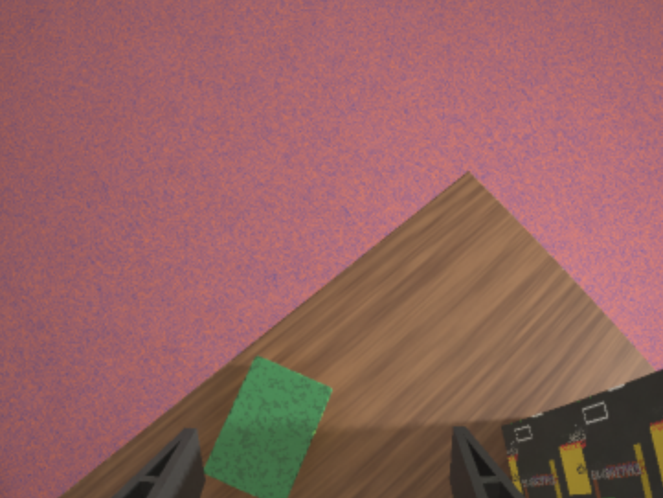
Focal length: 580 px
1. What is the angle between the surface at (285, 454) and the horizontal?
Roughly 0°
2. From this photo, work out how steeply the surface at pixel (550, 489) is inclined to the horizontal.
Roughly 90°
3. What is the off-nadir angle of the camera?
Roughly 25°
